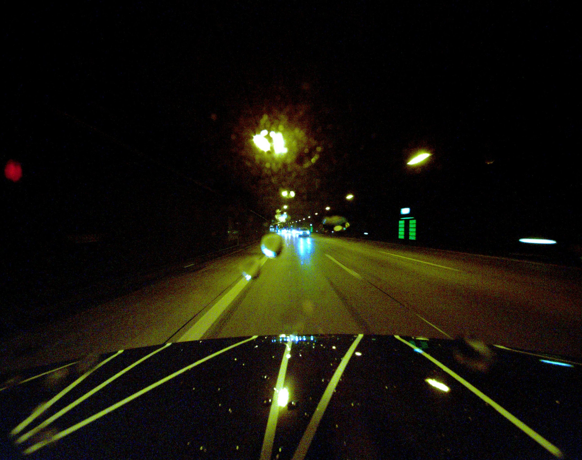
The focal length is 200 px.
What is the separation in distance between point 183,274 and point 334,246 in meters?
13.8

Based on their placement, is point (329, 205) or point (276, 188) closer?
point (276, 188)

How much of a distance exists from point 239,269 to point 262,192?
10986 millimetres

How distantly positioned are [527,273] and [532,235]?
387cm

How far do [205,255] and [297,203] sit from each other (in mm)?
16182

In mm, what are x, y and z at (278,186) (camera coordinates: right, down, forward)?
(-1021, -3577, 15954)

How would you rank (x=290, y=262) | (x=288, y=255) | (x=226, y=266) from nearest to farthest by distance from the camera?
(x=226, y=266), (x=290, y=262), (x=288, y=255)

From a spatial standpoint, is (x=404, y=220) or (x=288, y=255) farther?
(x=404, y=220)

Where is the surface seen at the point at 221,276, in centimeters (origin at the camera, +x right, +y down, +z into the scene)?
(-266, 167, 773)

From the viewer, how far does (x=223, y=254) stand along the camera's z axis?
14137 millimetres

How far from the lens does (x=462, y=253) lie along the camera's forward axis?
11736 millimetres

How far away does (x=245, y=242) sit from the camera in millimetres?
23437

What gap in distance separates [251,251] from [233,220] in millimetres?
3595

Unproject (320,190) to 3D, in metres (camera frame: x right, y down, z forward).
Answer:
(2.45, -3.58, 17.35)

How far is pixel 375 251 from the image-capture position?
14435mm

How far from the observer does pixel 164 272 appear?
7963 millimetres

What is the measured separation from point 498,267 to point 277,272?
882 cm

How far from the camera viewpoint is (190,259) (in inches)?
417

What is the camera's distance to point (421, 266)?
348 inches

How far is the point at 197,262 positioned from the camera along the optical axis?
1052 centimetres

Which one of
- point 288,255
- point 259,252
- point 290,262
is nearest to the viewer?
point 290,262

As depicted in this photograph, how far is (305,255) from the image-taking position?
13580 millimetres

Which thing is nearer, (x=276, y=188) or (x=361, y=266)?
(x=361, y=266)
